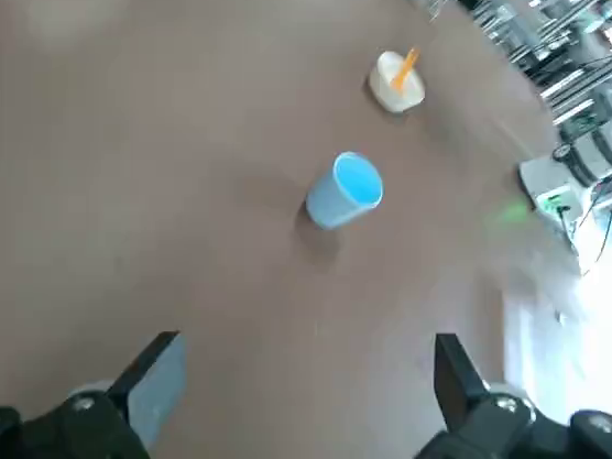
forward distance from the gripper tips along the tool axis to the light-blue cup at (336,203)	0.38 m
